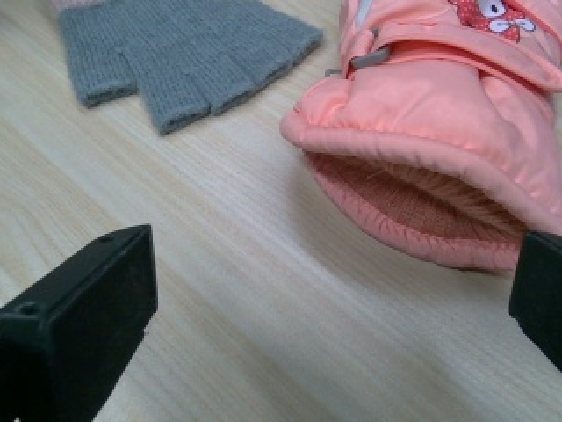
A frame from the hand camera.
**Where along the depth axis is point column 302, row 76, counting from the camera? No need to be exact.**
19 centimetres from the camera.

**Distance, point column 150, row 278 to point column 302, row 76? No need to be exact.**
Somewhere around 14 centimetres.

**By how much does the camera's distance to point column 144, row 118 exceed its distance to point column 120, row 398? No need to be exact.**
Depth difference is 6 centimetres.

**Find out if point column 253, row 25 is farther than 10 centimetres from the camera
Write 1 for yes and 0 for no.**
1

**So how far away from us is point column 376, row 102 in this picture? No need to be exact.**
That's 11 centimetres.

